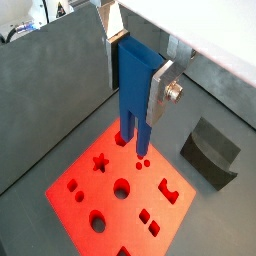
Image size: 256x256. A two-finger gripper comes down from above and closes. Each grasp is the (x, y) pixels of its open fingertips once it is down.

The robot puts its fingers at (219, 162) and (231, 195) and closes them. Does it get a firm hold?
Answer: Yes

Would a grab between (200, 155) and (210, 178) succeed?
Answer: No

